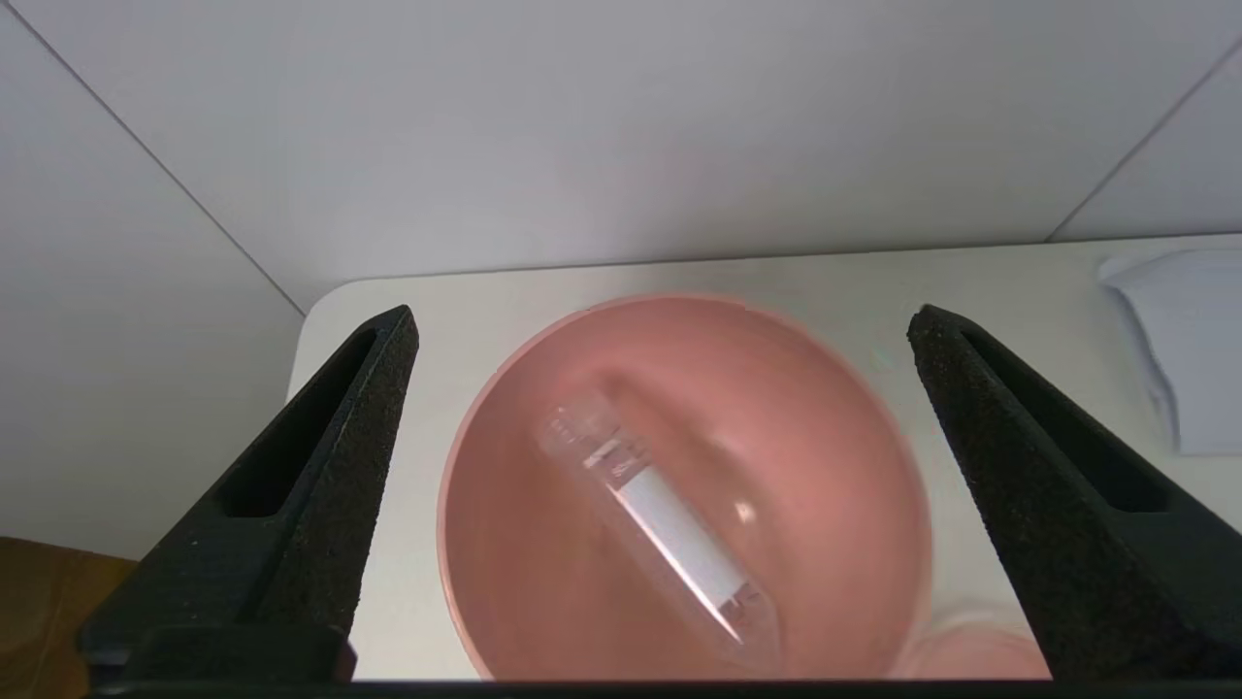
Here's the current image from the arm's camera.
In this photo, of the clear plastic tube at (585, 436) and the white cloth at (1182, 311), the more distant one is the white cloth.
